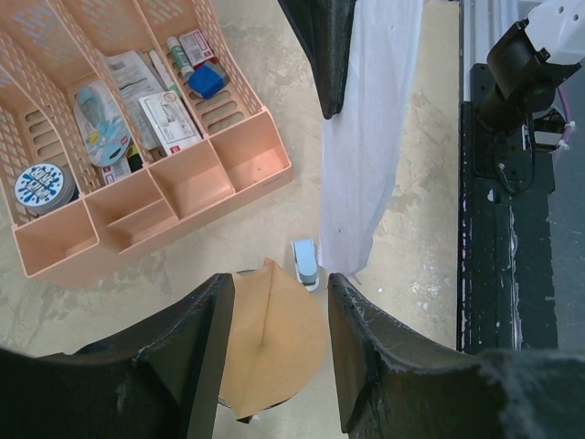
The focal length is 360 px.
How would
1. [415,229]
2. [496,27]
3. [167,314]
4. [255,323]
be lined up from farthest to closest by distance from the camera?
[496,27] → [415,229] → [255,323] → [167,314]

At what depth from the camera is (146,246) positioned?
45.6cm

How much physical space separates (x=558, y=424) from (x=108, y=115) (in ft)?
1.940

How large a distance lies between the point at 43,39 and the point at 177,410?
59.1 centimetres

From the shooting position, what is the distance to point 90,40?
0.514 m

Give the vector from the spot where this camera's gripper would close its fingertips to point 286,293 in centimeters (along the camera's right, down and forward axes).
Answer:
(-0.1, 3.4, 15.0)

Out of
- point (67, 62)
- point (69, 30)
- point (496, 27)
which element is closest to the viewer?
point (69, 30)

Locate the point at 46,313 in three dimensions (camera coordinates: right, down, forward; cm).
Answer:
(-32.3, 11.7, 45.2)

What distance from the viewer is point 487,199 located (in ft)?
1.601

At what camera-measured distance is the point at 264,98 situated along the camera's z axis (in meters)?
0.558

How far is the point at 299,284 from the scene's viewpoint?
28.4 cm

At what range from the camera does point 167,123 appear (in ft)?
1.587

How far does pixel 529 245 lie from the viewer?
46.1 cm

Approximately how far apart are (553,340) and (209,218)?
0.452 meters

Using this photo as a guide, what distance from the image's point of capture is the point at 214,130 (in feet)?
1.758

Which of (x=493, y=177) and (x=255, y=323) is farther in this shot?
(x=493, y=177)

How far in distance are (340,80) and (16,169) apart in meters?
0.514

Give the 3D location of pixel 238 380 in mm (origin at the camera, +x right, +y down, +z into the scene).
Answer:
(-45, 121, 270)

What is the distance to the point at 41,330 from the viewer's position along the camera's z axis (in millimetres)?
445

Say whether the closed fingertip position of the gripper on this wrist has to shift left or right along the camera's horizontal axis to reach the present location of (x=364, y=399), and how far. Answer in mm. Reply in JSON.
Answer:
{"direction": "right", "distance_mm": 22}

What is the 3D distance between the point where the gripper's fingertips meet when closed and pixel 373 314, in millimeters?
58

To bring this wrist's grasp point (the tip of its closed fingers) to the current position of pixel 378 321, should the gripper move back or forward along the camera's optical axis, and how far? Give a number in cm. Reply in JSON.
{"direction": "back", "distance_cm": 5.6}

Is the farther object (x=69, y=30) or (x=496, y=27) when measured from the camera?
(x=496, y=27)

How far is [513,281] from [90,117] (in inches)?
24.23

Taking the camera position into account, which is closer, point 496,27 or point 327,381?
point 327,381

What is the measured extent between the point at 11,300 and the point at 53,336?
8.0 centimetres

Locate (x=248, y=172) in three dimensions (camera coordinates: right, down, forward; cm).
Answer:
(-7.0, -7.2, 51.0)
